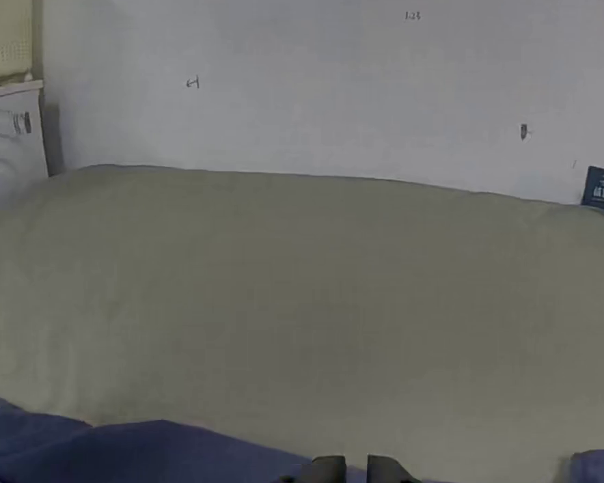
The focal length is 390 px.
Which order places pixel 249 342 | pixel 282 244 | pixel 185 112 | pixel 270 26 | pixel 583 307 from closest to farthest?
pixel 249 342, pixel 583 307, pixel 282 244, pixel 270 26, pixel 185 112

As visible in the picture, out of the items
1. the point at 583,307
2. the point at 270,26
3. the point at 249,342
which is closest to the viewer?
the point at 249,342

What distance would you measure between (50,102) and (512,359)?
1.677m

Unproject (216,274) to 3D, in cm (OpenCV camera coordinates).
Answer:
(-10.9, 4.0, 48.7)

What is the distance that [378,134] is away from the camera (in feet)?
3.433

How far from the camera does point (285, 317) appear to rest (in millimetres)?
398

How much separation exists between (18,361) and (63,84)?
132.0cm

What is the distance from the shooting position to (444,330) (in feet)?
1.215

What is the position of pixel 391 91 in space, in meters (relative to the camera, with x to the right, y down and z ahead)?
(0.233, -0.413, 0.997)

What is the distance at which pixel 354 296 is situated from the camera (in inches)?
17.06

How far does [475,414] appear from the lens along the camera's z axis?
10.32 inches

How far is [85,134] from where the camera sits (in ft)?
4.252

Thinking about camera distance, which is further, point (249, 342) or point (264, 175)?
point (264, 175)

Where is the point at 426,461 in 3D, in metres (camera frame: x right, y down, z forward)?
(0.083, 0.150, 0.227)

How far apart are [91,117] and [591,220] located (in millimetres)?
1598

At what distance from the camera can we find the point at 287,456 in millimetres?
233

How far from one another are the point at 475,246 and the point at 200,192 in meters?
0.612

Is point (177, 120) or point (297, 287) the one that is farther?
point (177, 120)

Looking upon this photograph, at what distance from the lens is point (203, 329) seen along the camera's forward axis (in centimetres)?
37.6

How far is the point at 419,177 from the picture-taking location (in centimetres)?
105.6

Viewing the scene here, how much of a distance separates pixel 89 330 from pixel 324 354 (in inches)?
9.98

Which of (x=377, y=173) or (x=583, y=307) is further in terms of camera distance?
(x=377, y=173)

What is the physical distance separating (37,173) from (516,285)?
1486 mm
